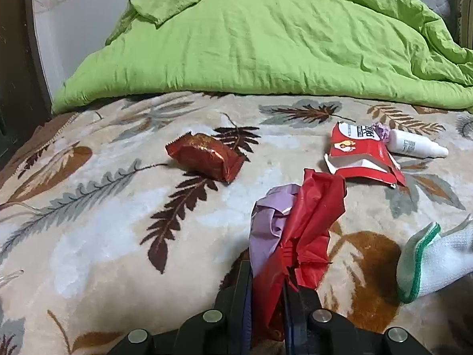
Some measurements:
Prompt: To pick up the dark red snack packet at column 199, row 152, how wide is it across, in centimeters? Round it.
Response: 4

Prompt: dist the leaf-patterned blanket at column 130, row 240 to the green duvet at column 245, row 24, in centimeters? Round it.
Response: 48

